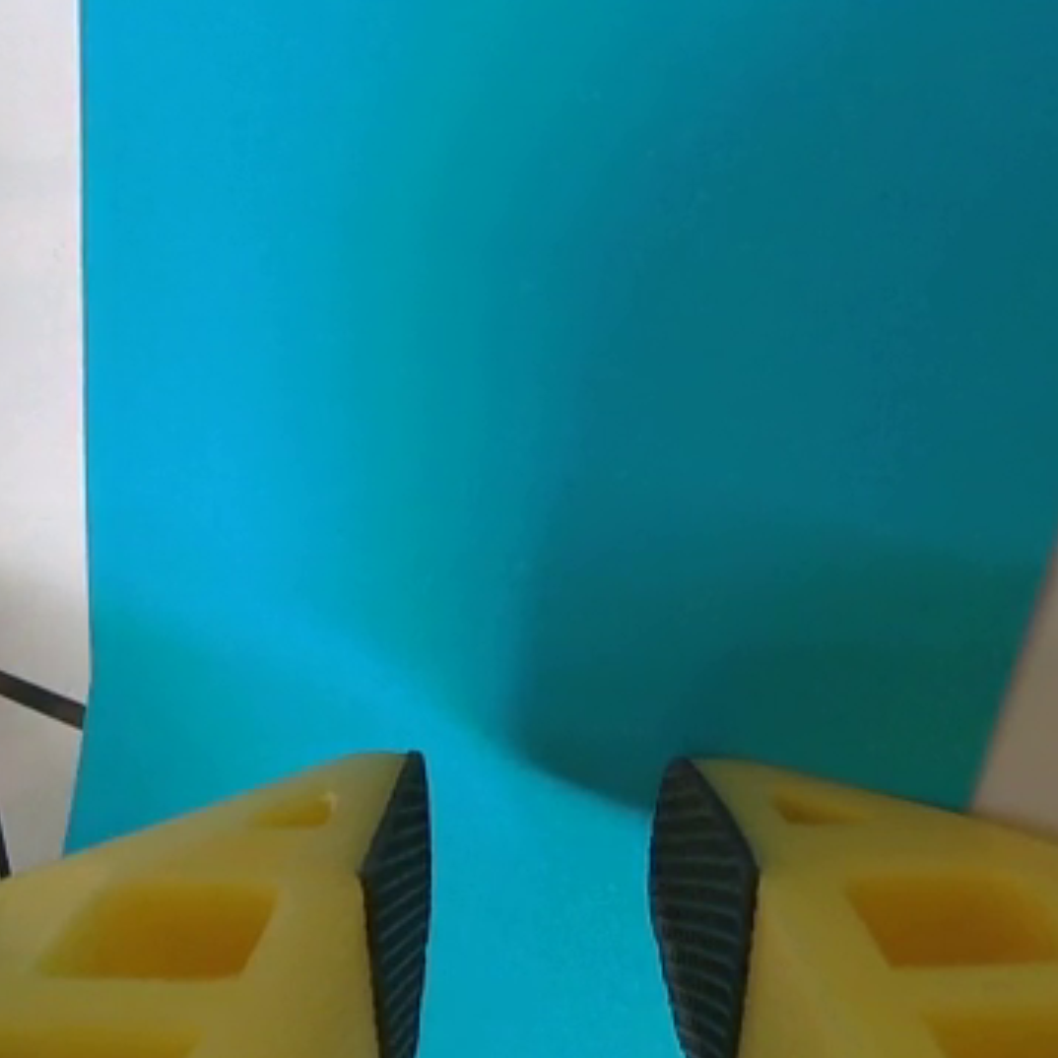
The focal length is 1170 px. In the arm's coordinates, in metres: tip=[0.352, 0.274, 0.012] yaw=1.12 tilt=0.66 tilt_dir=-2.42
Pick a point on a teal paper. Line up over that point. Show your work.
Teal paper: at (607, 291)
Going straight down, the gripper lands at: (585, 787)
Error right in the picture: about 0.002 m
Error up in the picture: about 0.041 m
Picture right, in the arm's axes = (cos(yaw), sin(yaw)) = (cos(1.12), sin(1.12)) = (0.436, 0.900)
Picture up, in the arm's axes = (-sin(yaw), cos(yaw)) = (-0.900, 0.436)
Move = error right * picture right + error up * picture up = 0.002 * (0.436, 0.900) + 0.041 * (-0.900, 0.436) = (-0.036, 0.020) m
Target = tip + move = (0.352, 0.274) + (-0.036, 0.020) = (0.316, 0.294) m
Distance to move = sqrt((-0.036)^2 + 0.020^2) = 0.041 m
Already lined up (within 0.02 m)? 0.041 >= 0.02, so no
